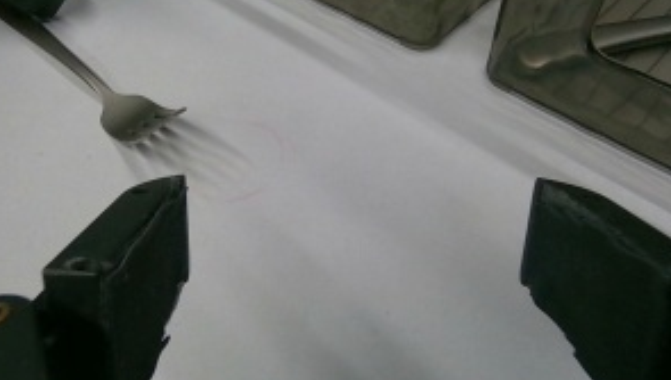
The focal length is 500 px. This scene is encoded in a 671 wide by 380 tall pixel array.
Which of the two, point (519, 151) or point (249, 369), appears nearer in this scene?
point (249, 369)

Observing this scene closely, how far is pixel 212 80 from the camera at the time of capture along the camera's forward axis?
0.705ft

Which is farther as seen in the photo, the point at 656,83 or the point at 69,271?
the point at 656,83

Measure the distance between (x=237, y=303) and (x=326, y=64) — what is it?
113mm

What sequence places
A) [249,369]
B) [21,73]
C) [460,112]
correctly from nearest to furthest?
[249,369] < [460,112] < [21,73]

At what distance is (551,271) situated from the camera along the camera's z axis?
0.093 metres

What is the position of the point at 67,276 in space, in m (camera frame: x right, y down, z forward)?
(-0.034, 0.011, 0.061)

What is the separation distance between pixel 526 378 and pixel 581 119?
0.098 m

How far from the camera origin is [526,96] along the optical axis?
19.5cm

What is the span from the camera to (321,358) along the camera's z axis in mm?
142

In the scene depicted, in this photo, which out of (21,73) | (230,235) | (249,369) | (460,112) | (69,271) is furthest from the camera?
(21,73)

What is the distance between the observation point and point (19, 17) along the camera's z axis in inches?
10.09

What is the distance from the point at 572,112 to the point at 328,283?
109 millimetres

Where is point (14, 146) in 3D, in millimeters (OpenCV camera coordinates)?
(-135, -18, 199)

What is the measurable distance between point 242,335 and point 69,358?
86 mm

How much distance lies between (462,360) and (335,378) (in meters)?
0.035

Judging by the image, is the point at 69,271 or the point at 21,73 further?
the point at 21,73

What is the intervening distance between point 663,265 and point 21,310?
0.084 m

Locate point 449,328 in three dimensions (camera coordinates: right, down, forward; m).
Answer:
(0.032, 0.039, 0.145)

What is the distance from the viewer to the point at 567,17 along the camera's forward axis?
6.35 inches

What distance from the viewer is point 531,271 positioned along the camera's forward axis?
9.9 cm

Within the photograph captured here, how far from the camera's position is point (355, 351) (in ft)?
0.468

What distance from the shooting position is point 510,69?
0.628ft
